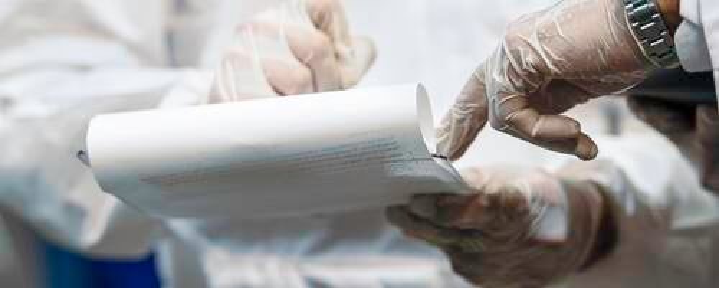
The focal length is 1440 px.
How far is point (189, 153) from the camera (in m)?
0.825
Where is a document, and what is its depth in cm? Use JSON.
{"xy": [273, 154], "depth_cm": 82.3}
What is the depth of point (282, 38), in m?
0.973
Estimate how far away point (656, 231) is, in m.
1.112
